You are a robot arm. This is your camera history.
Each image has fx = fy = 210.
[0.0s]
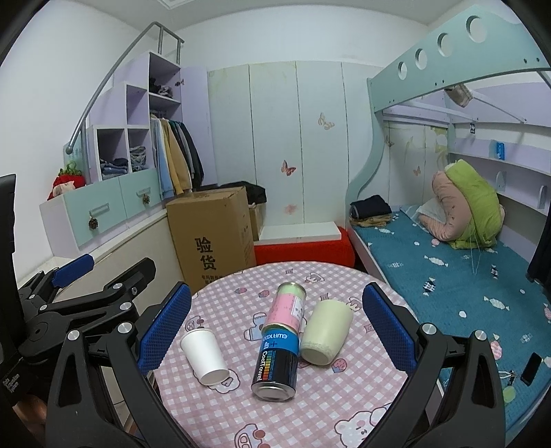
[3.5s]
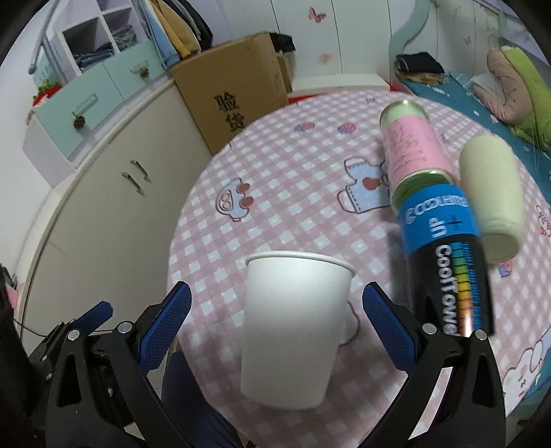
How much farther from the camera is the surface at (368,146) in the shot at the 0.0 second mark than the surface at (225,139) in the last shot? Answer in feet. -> 1.8 ft
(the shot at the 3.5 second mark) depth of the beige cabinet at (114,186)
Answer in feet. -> 1.8 ft
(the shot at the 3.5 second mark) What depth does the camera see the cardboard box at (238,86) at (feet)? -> 2.6 ft
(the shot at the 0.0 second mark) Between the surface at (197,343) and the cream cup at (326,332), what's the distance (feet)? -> 0.7 ft
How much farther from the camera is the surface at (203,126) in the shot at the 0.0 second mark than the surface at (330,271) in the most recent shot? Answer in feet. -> 4.8 ft
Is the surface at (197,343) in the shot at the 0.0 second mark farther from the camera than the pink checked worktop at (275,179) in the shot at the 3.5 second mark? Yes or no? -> yes
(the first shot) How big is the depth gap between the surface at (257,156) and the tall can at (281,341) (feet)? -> 4.6 ft
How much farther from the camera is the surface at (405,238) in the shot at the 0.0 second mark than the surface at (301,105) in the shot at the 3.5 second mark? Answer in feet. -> 3.0 ft
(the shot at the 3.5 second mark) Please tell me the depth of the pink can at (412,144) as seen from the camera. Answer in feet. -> 0.5 ft
